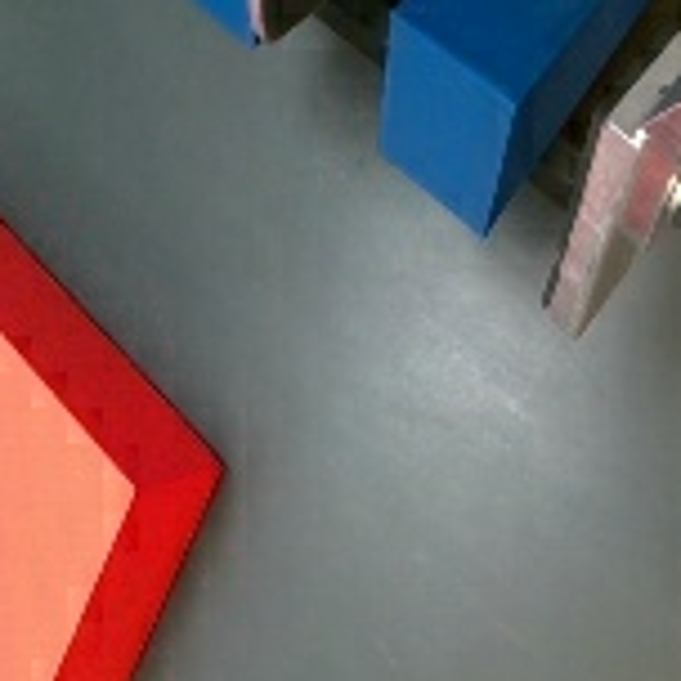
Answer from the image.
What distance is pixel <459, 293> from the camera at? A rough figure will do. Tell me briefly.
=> Somewhere near 228 millimeters.
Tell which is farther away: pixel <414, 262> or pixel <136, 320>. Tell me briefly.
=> Probably pixel <136, 320>.
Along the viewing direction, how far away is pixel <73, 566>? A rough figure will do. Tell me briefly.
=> That's 215 millimeters.
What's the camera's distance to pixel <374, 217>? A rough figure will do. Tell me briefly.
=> About 240 millimeters.
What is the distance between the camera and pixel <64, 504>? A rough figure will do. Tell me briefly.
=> 216 millimeters or so.
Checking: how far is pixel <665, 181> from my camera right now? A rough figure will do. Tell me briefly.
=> I'd say 105 millimeters.
